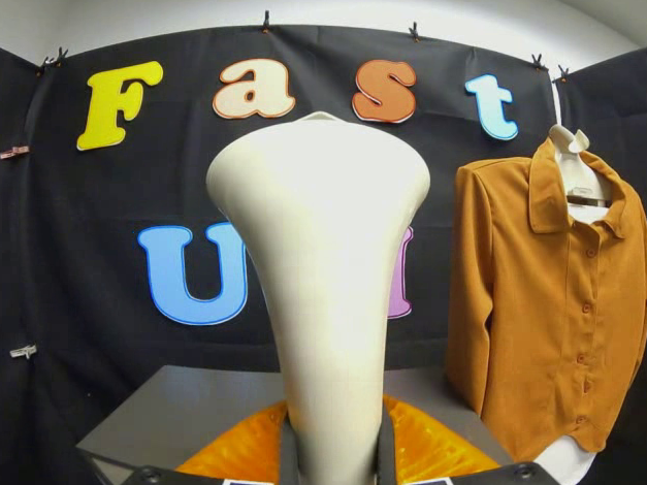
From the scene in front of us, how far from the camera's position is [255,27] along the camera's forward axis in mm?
862

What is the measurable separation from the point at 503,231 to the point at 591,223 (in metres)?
0.183

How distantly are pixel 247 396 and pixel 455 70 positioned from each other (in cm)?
123.7

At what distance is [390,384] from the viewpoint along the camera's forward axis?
49.5 cm

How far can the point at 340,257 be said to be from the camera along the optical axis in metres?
0.102

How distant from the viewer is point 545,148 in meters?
0.441

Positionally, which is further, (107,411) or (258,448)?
(107,411)

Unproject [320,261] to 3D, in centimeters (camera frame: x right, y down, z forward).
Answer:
(-0.1, 0.7, 10.2)

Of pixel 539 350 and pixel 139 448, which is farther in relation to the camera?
pixel 539 350

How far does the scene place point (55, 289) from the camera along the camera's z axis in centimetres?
79.4

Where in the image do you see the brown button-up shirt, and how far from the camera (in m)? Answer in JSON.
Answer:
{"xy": [549, 304], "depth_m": 0.406}

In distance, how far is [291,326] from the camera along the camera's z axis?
10.2cm

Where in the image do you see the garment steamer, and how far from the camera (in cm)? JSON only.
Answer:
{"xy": [323, 283], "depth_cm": 10.1}

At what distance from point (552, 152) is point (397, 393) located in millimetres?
503

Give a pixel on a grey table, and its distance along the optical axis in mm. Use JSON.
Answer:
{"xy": [157, 417], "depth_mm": 387}

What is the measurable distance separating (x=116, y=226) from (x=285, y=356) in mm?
929

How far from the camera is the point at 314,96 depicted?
0.910 m

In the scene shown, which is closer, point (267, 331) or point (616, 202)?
point (616, 202)

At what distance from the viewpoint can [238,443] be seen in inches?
3.62

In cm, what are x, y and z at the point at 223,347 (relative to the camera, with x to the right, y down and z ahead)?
(-28.7, 33.7, 88.8)

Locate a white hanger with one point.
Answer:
(572, 164)
